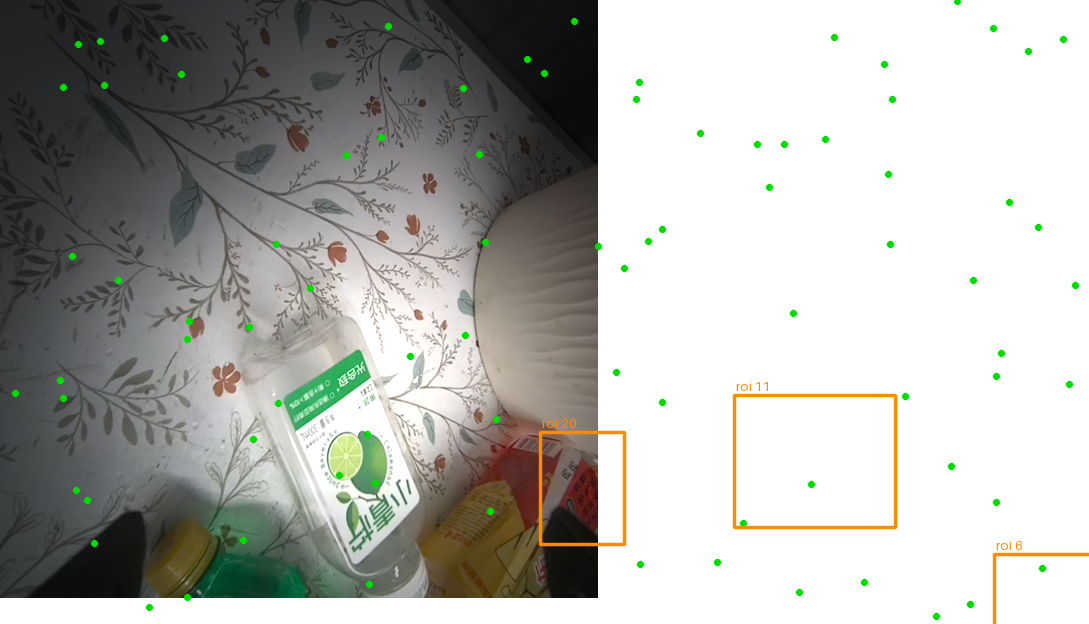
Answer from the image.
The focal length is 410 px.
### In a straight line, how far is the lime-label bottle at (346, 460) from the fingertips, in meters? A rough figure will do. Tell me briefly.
approx 0.13 metres

